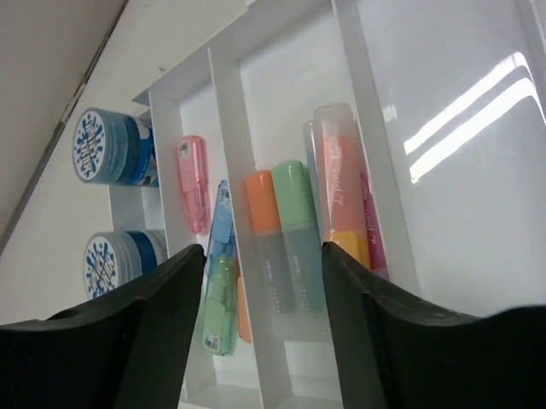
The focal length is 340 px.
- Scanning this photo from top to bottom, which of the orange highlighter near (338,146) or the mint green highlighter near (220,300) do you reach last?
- The mint green highlighter
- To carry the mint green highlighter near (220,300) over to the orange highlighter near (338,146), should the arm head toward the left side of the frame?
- No
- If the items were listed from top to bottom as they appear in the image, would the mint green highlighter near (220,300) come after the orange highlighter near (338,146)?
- Yes
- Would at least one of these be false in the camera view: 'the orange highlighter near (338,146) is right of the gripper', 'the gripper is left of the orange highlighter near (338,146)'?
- No
